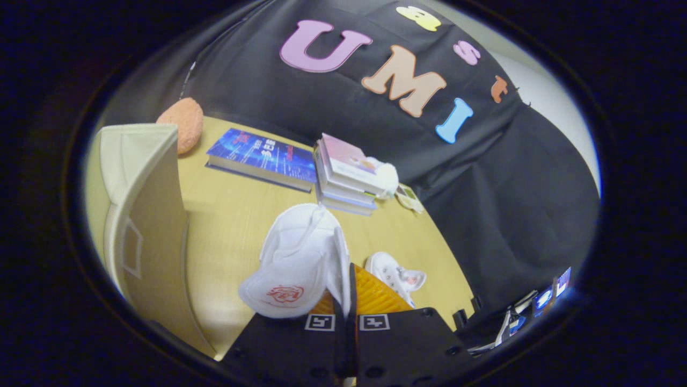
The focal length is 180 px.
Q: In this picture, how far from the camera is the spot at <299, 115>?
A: Approximately 616 mm.
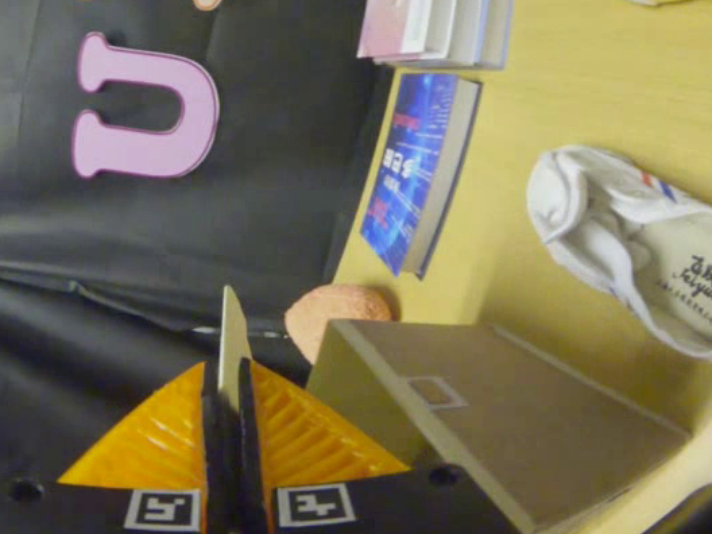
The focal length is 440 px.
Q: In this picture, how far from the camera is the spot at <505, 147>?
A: Approximately 446 mm.
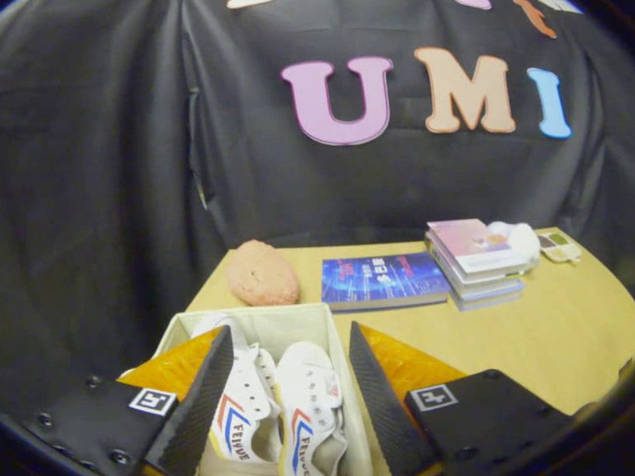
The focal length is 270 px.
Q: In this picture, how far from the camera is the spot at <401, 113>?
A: Approximately 685 mm.
